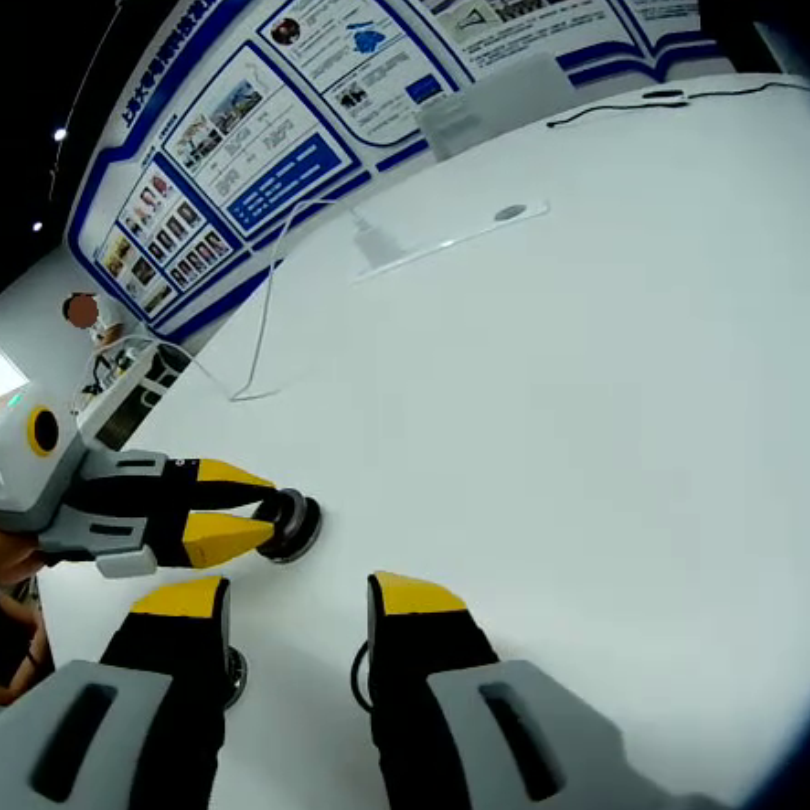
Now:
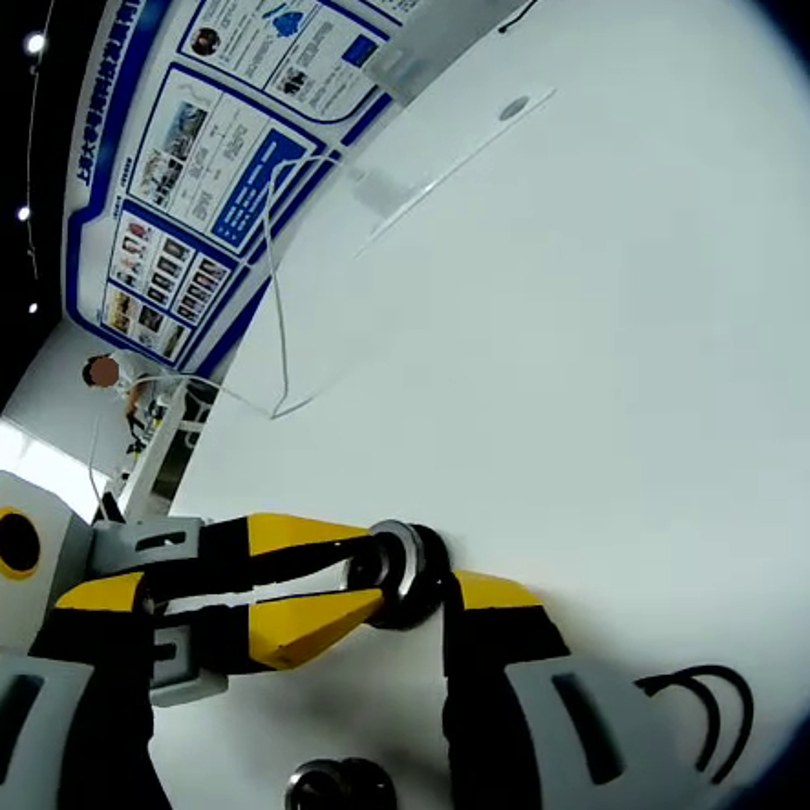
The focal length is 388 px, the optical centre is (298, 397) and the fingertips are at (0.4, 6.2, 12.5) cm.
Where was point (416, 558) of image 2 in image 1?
[300, 514]
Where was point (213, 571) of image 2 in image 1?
[168, 486]
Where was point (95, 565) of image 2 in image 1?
[83, 472]
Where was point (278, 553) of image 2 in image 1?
[214, 483]
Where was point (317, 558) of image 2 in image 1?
[239, 496]
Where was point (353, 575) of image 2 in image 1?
[258, 512]
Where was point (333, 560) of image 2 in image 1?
[249, 501]
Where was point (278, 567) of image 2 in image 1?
[214, 498]
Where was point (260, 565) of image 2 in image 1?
[202, 491]
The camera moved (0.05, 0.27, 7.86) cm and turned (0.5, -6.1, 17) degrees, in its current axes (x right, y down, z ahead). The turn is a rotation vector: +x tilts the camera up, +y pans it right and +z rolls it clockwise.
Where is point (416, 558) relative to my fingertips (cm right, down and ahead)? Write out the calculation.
Match in image 1: (300, 514)
Lens distortion: too large to triangulate
Estimated depth ≈ 11.9 cm
Right of the camera ≈ 4.0 cm
Down from the camera ≈ 5.5 cm
Offset = (right, down, depth) - fingertips = (4.0, 5.5, 11.9) - (0.4, 6.2, 12.5) = (3.6, -0.7, -0.6) cm
Would the fingertips close on that exact spot? maybe
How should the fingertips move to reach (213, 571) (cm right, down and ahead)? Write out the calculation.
Match in image 1: (168, 486)
Lens distortion: too large to triangulate
Estimated depth ≈ 14.2 cm
Right of the camera ≈ -3.4 cm
Down from the camera ≈ 7.0 cm
Offset = (right, down, depth) - fingertips = (-3.4, 7.0, 14.2) - (0.4, 6.2, 12.5) = (-3.8, 0.8, 1.7) cm
Would the fingertips close on that exact spot? no
